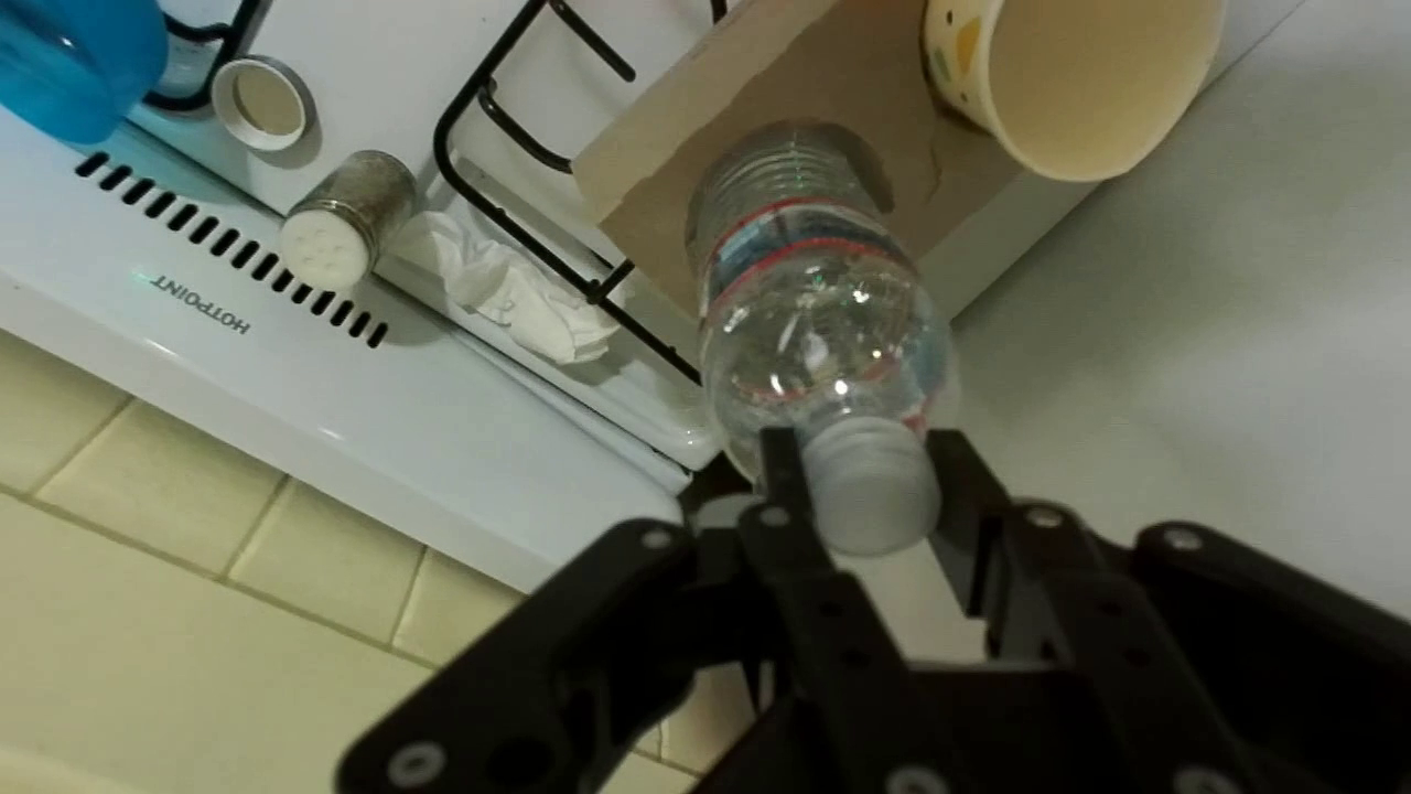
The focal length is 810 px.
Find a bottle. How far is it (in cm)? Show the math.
Pixel: (825, 334)
Opposite edges: (701, 359), (942, 321)
Span in pixels = sqrt((942 - 701)^2 + (359 - 321)^2) = 244 px
Real span ≈ 5.7 cm
Depth = focal length * real span / span in pixels = 810 * 5.7 / 244 = 18.9 cm
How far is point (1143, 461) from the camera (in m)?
0.355
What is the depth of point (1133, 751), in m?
0.073
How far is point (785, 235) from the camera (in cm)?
20.1
